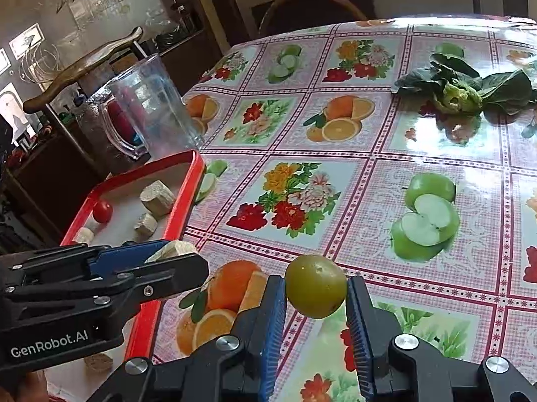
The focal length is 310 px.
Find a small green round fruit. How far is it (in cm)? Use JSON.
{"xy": [316, 285], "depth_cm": 11.5}
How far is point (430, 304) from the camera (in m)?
0.171
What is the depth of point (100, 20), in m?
1.003
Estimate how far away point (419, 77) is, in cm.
33.0
